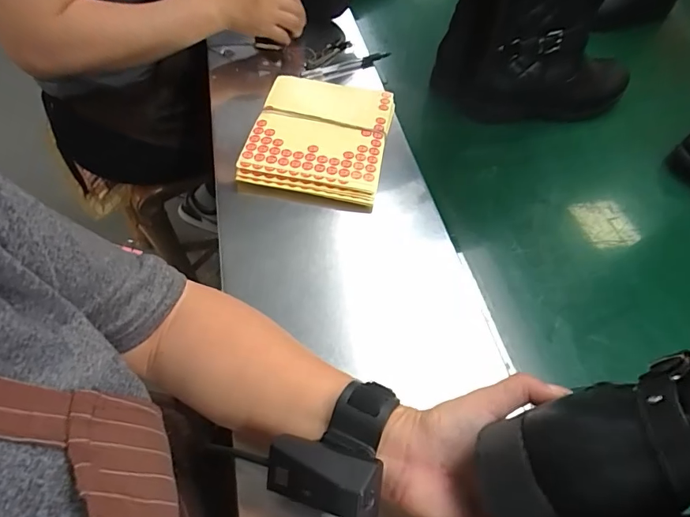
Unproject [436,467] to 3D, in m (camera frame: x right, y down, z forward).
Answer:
(0.055, 0.126, 0.272)

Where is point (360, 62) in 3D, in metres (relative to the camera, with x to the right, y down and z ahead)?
(0.023, -0.294, 0.647)

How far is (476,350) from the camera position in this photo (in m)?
0.464

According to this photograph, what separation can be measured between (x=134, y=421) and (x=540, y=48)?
0.601 m

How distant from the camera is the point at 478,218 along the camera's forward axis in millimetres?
553

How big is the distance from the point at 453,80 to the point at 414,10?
11.36 inches

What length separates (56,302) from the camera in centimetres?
23.1

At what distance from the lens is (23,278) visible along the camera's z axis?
20.9 cm

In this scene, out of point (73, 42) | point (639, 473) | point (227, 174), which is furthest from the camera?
point (227, 174)

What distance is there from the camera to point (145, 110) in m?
0.676

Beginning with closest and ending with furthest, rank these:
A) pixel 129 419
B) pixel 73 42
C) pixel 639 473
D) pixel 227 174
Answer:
1. pixel 639 473
2. pixel 129 419
3. pixel 73 42
4. pixel 227 174

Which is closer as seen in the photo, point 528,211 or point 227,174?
point 528,211

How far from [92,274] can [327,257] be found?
0.748ft

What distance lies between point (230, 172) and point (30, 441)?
0.869 metres

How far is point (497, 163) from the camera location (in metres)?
0.701

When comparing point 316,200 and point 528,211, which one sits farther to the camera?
point 528,211

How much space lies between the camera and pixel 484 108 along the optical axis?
2.064 ft

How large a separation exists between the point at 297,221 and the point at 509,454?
1.017 ft

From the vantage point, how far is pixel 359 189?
0.486 m

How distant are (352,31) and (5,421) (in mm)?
704

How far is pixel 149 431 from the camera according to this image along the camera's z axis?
241mm

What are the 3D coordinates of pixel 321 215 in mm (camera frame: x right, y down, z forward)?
(-26, -48, 486)
